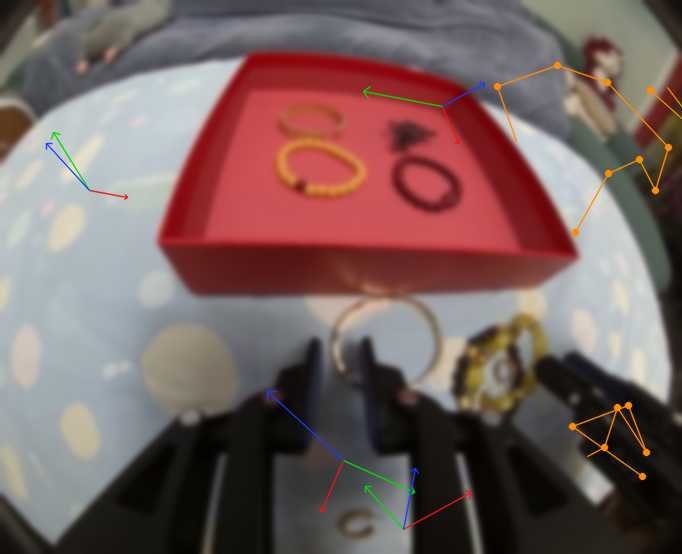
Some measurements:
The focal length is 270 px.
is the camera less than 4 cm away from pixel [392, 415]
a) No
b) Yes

a

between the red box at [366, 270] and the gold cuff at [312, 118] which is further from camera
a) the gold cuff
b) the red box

a

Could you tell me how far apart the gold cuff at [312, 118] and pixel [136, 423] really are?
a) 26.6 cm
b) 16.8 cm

a

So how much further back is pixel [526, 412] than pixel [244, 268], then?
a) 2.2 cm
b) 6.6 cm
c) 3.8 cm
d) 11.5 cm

a

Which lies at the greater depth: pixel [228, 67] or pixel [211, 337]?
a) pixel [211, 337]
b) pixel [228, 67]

b

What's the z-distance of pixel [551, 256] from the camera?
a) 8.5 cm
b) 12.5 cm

b

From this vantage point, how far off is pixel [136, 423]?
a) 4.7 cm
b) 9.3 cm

b

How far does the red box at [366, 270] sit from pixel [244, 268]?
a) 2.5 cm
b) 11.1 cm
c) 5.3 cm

c

